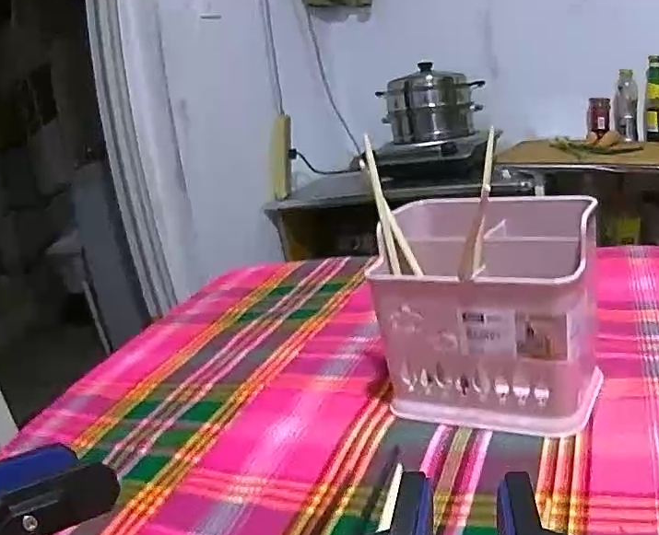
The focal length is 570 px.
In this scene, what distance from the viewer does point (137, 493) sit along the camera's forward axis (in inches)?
15.05

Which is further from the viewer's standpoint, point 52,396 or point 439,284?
point 52,396

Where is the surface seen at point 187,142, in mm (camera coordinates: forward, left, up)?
(1356, 358, 311)

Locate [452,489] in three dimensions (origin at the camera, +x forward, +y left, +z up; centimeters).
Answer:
(31.5, -7.0, -13.2)

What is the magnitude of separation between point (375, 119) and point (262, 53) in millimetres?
499

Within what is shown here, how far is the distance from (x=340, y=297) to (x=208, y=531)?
0.386 meters

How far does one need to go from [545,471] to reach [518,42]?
155.2 centimetres

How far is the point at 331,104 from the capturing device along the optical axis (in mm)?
1815

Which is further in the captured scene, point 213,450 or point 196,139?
point 196,139

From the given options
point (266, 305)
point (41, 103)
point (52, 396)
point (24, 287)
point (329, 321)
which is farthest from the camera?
point (24, 287)

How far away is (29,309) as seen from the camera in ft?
9.949

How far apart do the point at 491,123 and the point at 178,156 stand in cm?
93.4

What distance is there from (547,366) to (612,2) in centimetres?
149.7

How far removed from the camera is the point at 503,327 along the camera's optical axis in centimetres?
33.6

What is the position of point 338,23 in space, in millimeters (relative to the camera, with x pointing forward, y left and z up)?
(1835, 4, 840)

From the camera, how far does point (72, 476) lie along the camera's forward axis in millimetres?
170

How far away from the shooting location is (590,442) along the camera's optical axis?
318 mm

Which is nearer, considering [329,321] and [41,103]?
[329,321]

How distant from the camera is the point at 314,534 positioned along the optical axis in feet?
1.003

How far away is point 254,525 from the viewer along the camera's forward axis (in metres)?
0.325

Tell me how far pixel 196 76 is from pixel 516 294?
1.245 meters

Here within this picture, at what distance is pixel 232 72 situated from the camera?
1457 millimetres

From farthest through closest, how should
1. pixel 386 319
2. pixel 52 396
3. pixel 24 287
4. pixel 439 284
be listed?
pixel 24 287 > pixel 52 396 > pixel 386 319 > pixel 439 284
